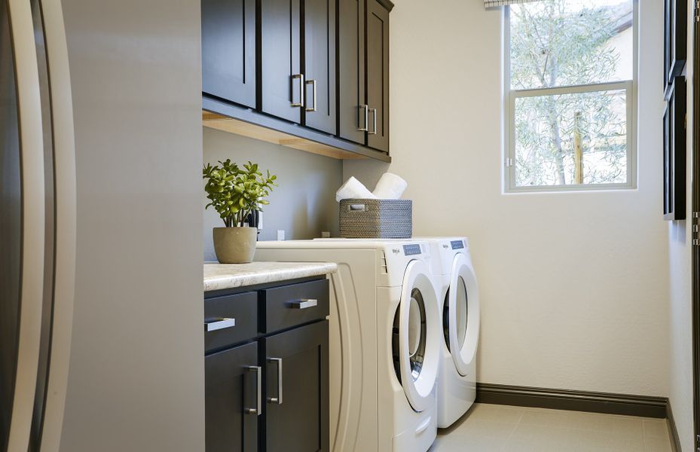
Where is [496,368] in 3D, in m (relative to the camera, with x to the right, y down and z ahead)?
(0.89, 0.86, 3.74)

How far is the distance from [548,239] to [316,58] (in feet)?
5.71

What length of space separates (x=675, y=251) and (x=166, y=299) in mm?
2458

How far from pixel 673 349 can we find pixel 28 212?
10.3 ft

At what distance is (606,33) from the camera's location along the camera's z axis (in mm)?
3607

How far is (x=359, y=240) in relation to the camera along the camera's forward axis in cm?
284

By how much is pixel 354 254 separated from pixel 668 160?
149cm

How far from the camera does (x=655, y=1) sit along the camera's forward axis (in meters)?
3.38

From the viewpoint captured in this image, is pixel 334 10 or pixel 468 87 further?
pixel 468 87

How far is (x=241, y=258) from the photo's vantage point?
2.34m

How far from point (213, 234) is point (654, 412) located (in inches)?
104

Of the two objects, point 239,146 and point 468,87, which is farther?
point 468,87

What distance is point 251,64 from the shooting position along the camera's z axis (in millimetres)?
2332

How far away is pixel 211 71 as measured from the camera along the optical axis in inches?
81.5

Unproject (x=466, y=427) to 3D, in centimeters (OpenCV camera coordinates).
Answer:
(61, 107, 327)

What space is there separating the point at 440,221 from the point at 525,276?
61cm

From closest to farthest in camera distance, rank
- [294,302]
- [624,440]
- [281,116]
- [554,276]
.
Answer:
1. [294,302]
2. [281,116]
3. [624,440]
4. [554,276]

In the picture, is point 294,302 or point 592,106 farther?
point 592,106

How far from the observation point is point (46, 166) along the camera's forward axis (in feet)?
2.64

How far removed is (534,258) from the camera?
12.0 feet

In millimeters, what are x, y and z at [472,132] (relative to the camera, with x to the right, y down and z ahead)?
(753, -575, 3789)

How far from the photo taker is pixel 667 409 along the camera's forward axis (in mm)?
3326

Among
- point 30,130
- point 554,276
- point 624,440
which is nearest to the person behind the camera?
point 30,130
